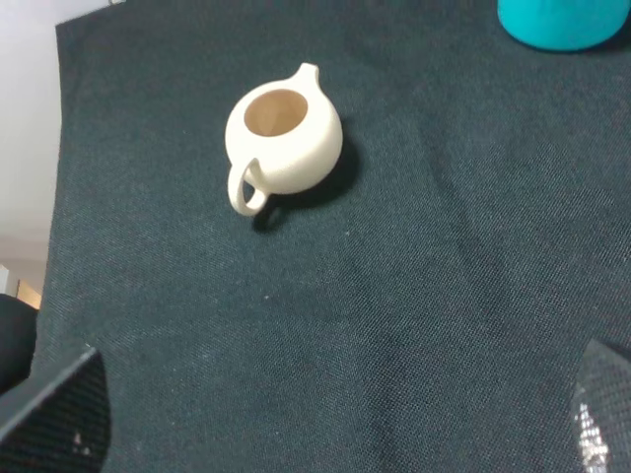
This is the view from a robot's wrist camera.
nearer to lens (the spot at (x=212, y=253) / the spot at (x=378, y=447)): the spot at (x=378, y=447)
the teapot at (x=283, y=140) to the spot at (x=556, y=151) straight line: 0.202 metres
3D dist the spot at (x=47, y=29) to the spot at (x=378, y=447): 0.556 metres
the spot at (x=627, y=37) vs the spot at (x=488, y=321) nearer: the spot at (x=488, y=321)
